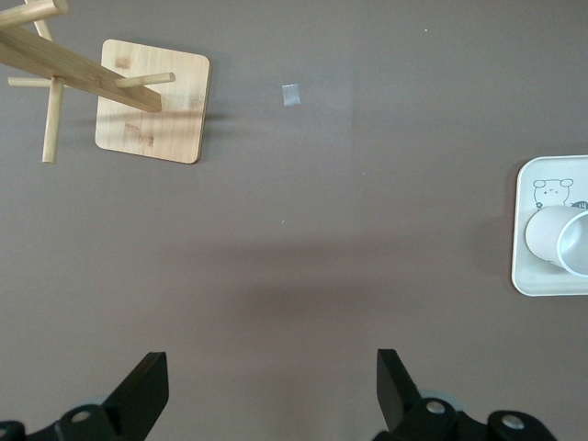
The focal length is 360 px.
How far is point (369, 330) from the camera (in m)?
0.59
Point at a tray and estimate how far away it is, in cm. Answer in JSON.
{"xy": [549, 179], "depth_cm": 54.2}
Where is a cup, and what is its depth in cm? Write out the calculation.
Location: (556, 233)
Opposite edges: (556, 206), (556, 265)
Size in the image = 265 - 206 = 59 px
Real size ≈ 9.0 cm
Distance = focal length × real size / size in the image = 360 × 9.0 / 59 = 54.9 cm
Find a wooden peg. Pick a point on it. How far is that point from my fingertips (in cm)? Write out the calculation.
Where the fingertips would meet: at (274, 359), depth ≈ 16.4 cm
Wooden peg: at (56, 94), depth ≈ 31.9 cm
Ahead = object depth - fingertip depth = 31.9 - 16.4 = 15.5 cm
Right of the fingertips ≈ -20.7 cm
Down from the fingertips ≈ -18.0 cm
Total distance = √(ahead² + right² + down²) = √(15.5² + (-20.7)² + (-18.0)²) = 31.5 cm
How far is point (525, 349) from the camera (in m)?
0.59
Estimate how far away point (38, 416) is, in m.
0.63
